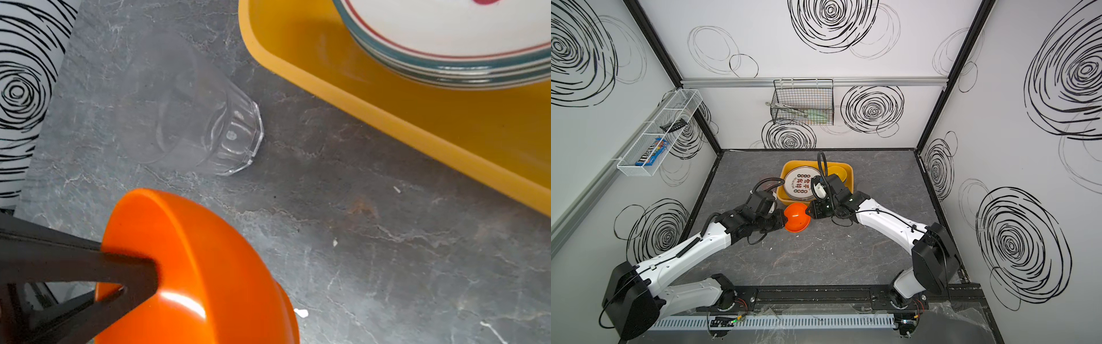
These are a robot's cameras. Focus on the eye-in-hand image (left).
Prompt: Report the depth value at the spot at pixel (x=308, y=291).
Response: 10 inches

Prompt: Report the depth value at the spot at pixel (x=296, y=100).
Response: 11 inches

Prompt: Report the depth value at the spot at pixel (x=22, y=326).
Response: 6 inches

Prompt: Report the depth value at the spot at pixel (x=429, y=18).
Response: 8 inches

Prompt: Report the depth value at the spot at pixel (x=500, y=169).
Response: 6 inches

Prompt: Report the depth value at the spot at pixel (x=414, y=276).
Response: 9 inches

